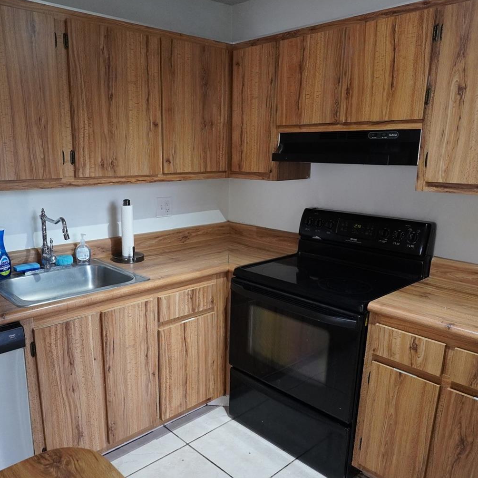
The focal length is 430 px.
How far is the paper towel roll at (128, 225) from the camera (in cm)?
246.7
